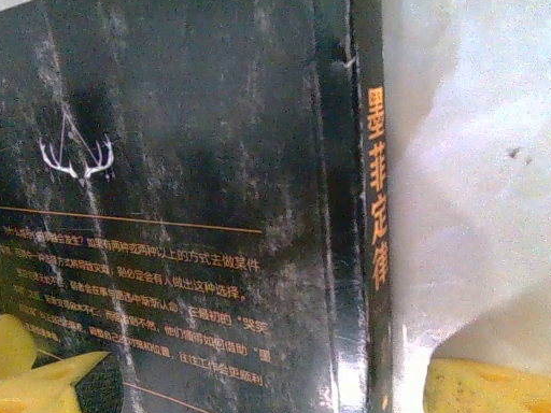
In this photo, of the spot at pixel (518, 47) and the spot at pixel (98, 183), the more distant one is the spot at pixel (98, 183).
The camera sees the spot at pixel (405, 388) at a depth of 0.093 m.
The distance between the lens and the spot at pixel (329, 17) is 0.063 m.
